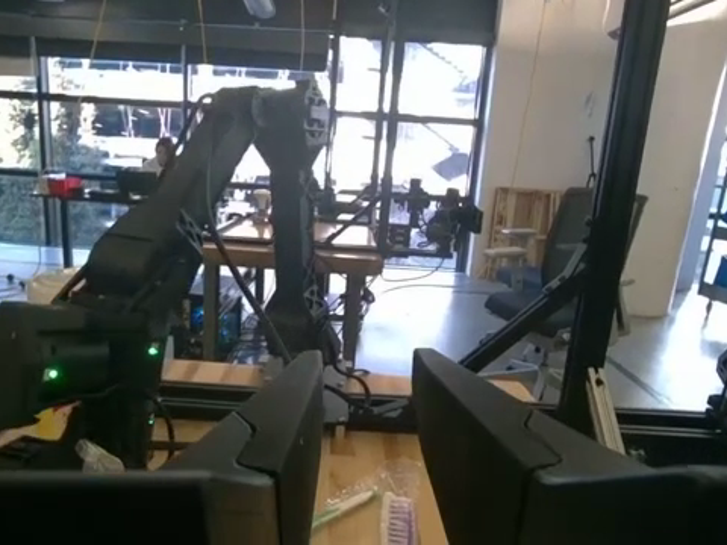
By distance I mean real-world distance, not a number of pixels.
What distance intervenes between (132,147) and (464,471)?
4.910m

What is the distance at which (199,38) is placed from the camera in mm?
4218

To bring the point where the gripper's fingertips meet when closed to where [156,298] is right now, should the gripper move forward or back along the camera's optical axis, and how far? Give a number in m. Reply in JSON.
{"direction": "forward", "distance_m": 0.241}

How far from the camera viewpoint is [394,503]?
0.508 meters

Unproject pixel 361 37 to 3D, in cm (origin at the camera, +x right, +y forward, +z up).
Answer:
(-2.6, 431.7, 206.7)

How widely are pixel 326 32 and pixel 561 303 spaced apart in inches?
169.69

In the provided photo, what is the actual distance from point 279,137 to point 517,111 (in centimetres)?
443.1

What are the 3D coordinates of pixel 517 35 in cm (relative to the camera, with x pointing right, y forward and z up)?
(132.6, 435.8, 205.8)

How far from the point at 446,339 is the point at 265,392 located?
10.671 feet

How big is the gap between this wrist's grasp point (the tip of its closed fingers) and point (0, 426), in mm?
291

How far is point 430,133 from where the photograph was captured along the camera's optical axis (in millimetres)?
4707

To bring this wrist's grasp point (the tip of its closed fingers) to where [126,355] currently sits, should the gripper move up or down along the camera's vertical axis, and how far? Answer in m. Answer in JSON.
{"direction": "down", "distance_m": 0.039}

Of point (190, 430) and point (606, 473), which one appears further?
point (190, 430)

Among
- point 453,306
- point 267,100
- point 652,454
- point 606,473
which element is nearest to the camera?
point 606,473

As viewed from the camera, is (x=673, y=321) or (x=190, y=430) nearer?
(x=190, y=430)

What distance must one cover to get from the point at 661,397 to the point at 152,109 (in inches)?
173.60

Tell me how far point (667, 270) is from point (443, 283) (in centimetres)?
181.1

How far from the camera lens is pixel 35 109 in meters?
4.236

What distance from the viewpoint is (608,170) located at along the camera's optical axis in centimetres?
58.6

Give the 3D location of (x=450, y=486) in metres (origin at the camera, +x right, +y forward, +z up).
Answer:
(0.015, 0.084, -0.036)

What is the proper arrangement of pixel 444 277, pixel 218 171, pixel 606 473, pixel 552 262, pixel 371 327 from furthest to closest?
pixel 444 277, pixel 371 327, pixel 552 262, pixel 218 171, pixel 606 473

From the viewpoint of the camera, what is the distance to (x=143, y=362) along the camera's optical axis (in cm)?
34.9

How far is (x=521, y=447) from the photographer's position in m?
0.065

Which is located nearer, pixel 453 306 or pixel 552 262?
pixel 552 262

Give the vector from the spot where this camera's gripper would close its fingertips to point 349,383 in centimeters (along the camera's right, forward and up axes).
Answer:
(-2.4, 60.1, -14.1)

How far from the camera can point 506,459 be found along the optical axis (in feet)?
0.213

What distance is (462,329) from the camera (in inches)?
137.44
